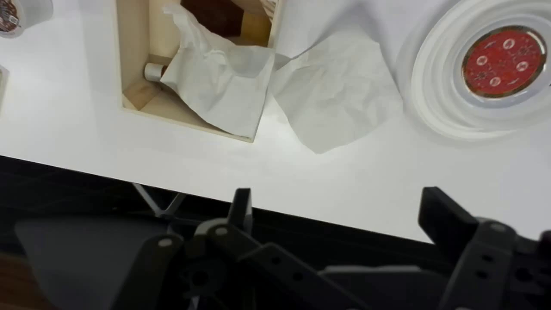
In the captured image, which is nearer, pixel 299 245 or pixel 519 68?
pixel 519 68

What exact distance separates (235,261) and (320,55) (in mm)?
265

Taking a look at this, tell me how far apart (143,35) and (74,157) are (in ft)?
0.726

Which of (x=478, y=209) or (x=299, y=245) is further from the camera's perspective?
(x=299, y=245)

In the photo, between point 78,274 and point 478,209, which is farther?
point 78,274

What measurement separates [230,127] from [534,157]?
1.114 ft

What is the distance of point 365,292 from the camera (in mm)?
85

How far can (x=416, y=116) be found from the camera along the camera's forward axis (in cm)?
34.2

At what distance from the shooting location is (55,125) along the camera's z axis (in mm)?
403

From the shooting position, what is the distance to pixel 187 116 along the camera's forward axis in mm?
314

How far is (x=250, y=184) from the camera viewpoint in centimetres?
41.5

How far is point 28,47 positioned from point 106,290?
778 millimetres

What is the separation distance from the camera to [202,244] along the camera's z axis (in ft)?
0.349

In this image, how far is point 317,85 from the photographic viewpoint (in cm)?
33.4

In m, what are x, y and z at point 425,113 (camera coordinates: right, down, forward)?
(0.155, -0.046, 0.332)

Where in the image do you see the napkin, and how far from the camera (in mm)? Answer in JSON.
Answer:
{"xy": [340, 94], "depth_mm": 337}

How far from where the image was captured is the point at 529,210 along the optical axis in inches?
15.61

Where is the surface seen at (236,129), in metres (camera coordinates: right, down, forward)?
(-0.038, -0.026, 0.295)
